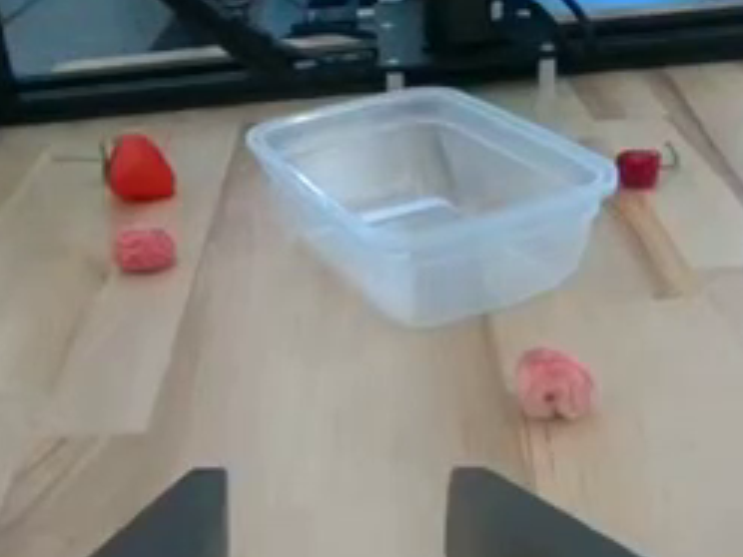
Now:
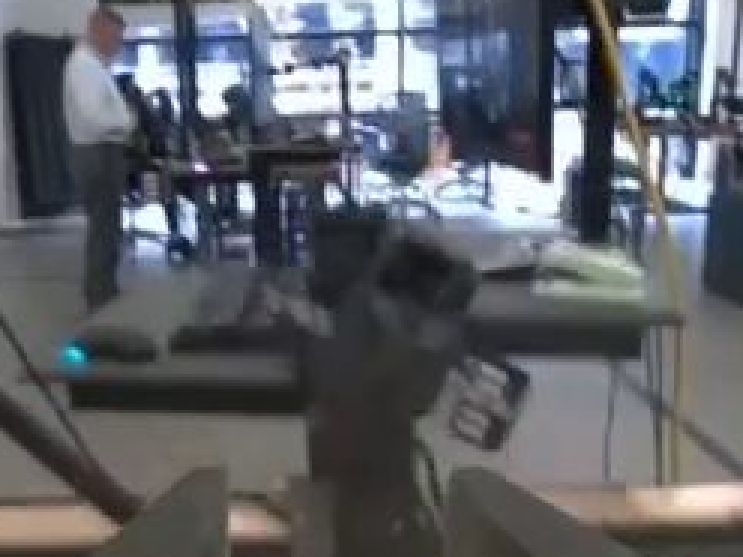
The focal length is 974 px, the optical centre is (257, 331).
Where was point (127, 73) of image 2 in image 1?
out of view
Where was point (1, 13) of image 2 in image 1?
out of view
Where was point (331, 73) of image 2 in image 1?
out of view
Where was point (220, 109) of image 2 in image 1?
out of view
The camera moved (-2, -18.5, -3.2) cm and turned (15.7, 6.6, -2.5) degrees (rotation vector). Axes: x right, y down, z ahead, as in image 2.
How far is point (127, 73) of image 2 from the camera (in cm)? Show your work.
Match in image 1: out of view, so can't triangulate
Estimated depth ≈ 508.3 cm
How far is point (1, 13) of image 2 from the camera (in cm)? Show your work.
Match in image 1: out of view, so can't triangulate
Estimated depth ≈ 552.4 cm
